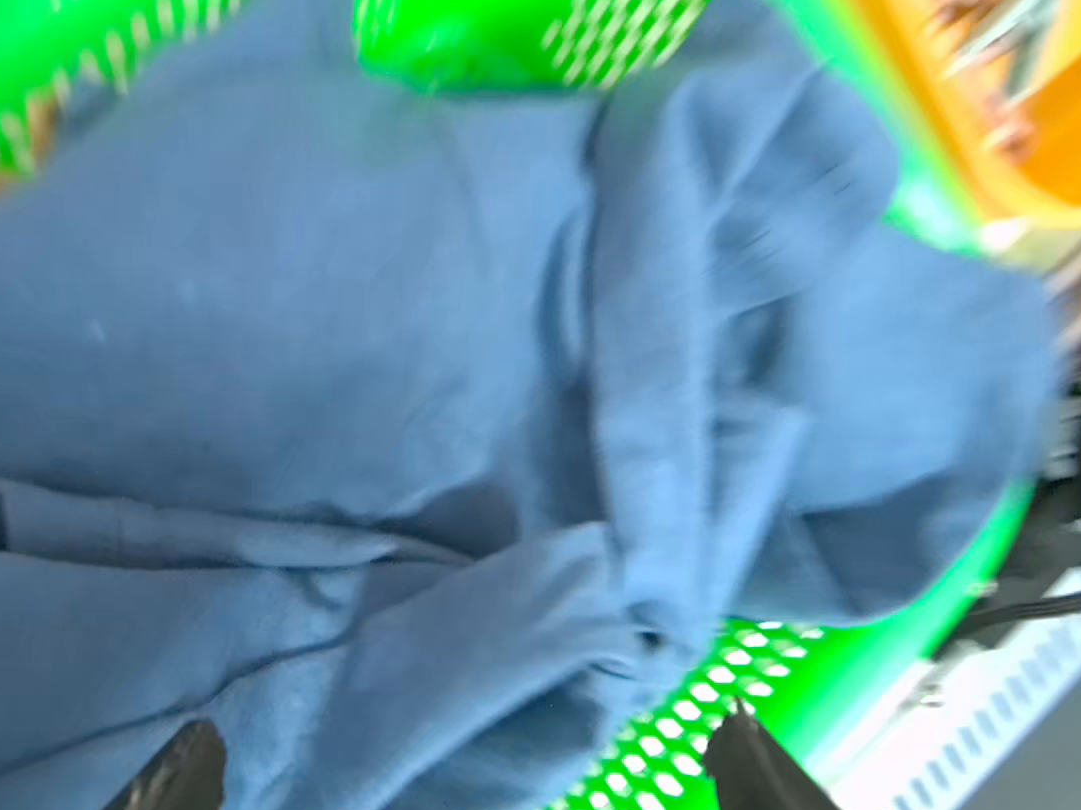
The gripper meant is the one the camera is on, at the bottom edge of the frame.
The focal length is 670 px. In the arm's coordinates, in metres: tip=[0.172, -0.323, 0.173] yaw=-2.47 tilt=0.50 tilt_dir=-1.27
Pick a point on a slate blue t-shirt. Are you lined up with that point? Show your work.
Slate blue t-shirt: pixel (265, 341)
Spot straight below the gripper: (432, 627)
Offset right in the image ≈ -0.034 m
Offset up in the image ≈ 0.058 m
Image right, in the arm's axes = (cos(yaw), sin(yaw)) = (cos(-2.47), sin(-2.47)) = (-0.783, -0.622)
Image up, in the arm's axes = (-sin(yaw), cos(yaw)) = (0.622, -0.783)
Move = offset right × image right + offset up × image up = -0.034 × (-0.783, -0.622) + 0.058 × (0.622, -0.783) = (0.063, -0.024) m
New position = tip + move = (0.172, -0.323) + (0.063, -0.024) = (0.235, -0.347) m
Length of the move = √(0.063² + (-0.024)²) = 0.067 m
Lined up (within 0.02 m)? 0.067 ≥ 0.02, so no
